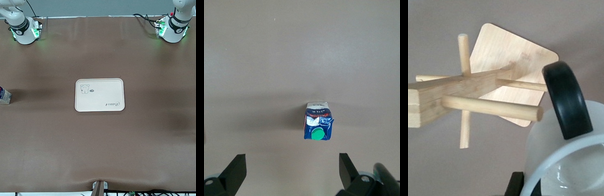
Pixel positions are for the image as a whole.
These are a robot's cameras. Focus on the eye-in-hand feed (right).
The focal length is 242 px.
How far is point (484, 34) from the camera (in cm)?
46.6
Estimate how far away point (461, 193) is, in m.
0.538
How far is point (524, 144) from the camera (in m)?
0.509
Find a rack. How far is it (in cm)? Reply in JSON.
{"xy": [420, 104], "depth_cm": 15.1}
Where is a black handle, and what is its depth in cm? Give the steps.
Location: (566, 101)
Endpoints: (555, 63), (579, 135)
Span in pixels = sqrt((579 - 555)^2 + (135 - 63)^2) = 76 px
Physical span: about 3.8 cm
Depth = focal length * physical span / span in pixels = 242 * 3.8 / 76 = 12.1 cm
